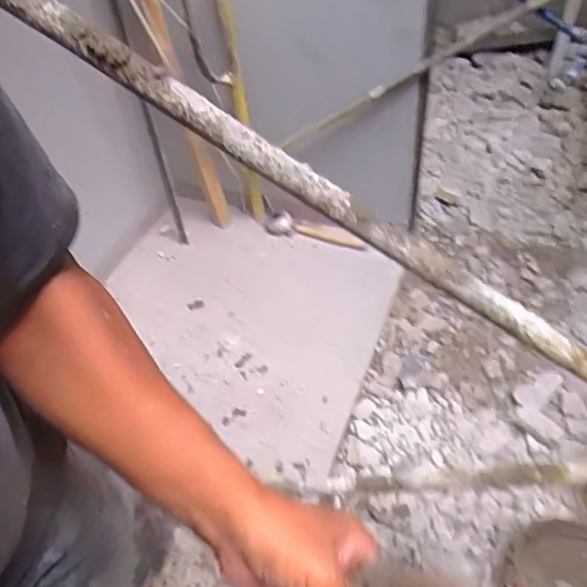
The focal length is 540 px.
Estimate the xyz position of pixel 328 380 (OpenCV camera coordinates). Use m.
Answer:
(0.099, 0.248, 1.540)

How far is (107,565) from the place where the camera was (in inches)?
24.35

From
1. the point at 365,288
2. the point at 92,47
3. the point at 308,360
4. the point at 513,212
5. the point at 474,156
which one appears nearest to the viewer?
the point at 92,47

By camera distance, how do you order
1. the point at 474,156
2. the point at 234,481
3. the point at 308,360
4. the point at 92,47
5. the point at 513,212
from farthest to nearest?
the point at 474,156, the point at 513,212, the point at 308,360, the point at 234,481, the point at 92,47

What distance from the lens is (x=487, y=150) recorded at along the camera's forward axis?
2.53 m

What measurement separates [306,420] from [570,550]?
675 mm

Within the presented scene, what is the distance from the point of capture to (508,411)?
142.8 centimetres

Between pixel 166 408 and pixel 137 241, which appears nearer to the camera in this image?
pixel 166 408

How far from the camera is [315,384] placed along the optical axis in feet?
5.00

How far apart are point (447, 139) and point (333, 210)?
2.61m

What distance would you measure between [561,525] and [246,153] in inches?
43.56

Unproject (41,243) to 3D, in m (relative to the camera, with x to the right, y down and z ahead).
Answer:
(-0.160, -0.032, 0.350)

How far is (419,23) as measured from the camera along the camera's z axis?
1.27 m

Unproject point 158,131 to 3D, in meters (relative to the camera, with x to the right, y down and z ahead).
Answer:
(-0.471, -0.565, 1.918)

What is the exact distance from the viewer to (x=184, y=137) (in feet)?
6.36

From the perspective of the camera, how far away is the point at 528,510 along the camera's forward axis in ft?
4.24

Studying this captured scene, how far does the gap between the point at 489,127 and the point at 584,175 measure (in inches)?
18.52

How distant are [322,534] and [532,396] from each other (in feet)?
4.46

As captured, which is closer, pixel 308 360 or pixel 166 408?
pixel 166 408

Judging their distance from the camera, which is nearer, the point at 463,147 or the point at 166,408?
the point at 166,408

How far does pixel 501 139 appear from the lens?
244.2 centimetres

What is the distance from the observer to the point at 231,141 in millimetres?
353

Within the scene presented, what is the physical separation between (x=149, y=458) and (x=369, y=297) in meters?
1.47
